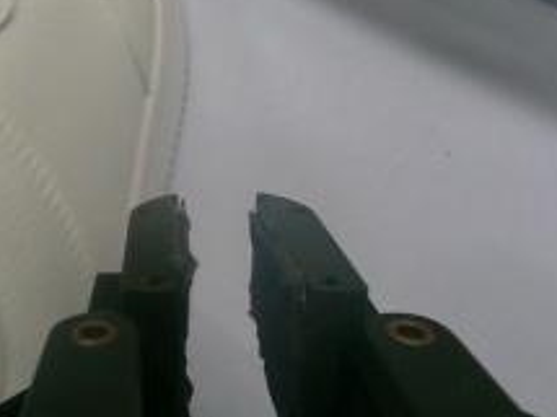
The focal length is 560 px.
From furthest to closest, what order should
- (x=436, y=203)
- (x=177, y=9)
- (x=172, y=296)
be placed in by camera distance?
(x=177, y=9)
(x=436, y=203)
(x=172, y=296)

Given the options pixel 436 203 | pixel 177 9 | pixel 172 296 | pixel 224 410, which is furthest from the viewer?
pixel 177 9

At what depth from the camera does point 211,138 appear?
19.8cm

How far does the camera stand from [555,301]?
17.4 centimetres

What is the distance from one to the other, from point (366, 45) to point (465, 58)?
0.032 metres

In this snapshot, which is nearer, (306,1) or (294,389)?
(294,389)

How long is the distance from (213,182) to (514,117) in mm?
97

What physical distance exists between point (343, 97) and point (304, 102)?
0.013 metres

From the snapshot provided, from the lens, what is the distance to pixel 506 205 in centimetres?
18.5

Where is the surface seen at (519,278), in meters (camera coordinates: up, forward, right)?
(-0.020, 0.177, 0.067)

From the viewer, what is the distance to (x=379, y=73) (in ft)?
0.665

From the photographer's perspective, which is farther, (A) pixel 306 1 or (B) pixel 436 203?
(A) pixel 306 1

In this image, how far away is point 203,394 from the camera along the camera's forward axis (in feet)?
0.547

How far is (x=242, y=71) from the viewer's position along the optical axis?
0.206 metres

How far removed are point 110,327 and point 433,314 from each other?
0.123 meters

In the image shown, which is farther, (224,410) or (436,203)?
(436,203)

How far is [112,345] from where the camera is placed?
0.067m

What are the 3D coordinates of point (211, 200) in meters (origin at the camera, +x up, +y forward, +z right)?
(0.003, 0.189, -0.023)

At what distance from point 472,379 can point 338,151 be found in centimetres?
13.0

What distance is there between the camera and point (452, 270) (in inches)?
7.01

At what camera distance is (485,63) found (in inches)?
7.96

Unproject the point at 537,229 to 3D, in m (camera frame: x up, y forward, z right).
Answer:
(-0.006, 0.182, 0.074)
